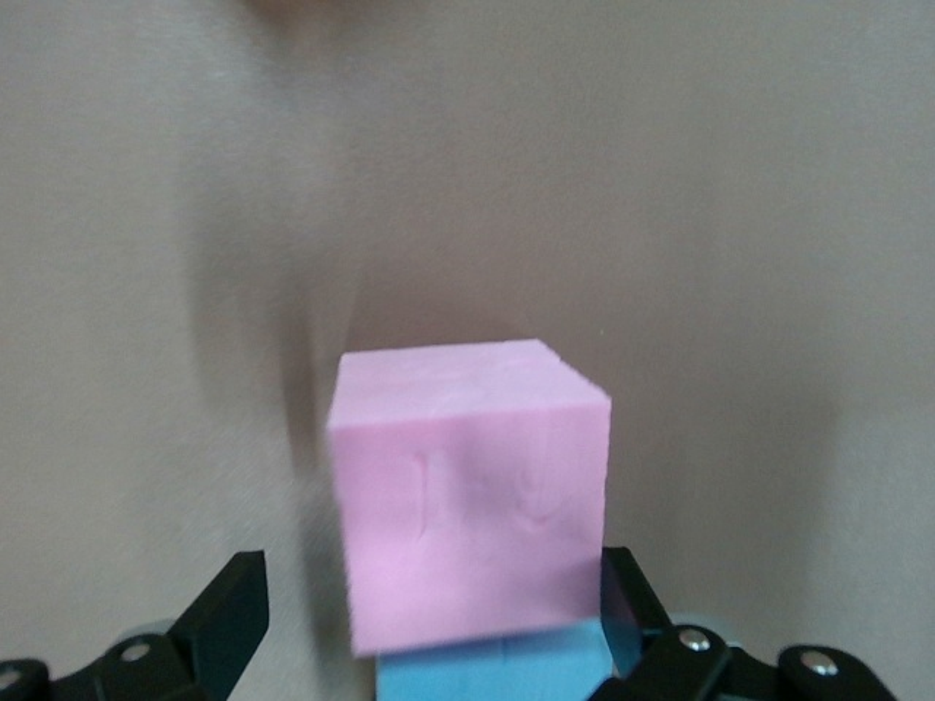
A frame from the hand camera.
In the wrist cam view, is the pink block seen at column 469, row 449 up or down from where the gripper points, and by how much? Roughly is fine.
up by 44 mm

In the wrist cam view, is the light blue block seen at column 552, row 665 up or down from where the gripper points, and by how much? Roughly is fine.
down by 20 mm

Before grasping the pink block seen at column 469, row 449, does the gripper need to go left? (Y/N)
N

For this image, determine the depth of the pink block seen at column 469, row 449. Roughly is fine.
120 mm

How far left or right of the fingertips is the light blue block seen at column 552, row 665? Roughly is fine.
right by 32 mm

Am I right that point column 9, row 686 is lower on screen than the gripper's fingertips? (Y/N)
Y

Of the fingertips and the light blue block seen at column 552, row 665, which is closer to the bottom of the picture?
the light blue block seen at column 552, row 665

